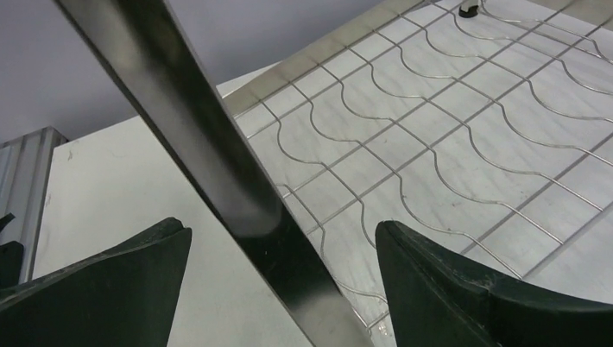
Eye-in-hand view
Q: what is distance of pixel <158, 265> to the camera
A: roughly 11.8 centimetres
Q: If I'm looking through this camera, how far away is pixel <3, 299>?
A: roughly 6.7 centimetres
Q: Checking: how far is pixel <594, 124> from my camera right now?
A: roughly 35.4 centimetres
Q: How far does the camera sit from pixel <28, 41>?
A: roughly 42.8 centimetres
Q: For this image, determine the depth of pixel <203, 133>.
A: roughly 9.9 centimetres
Q: Straight-line distance, pixel <594, 124> to pixel <3, 299>?
A: roughly 43.7 centimetres
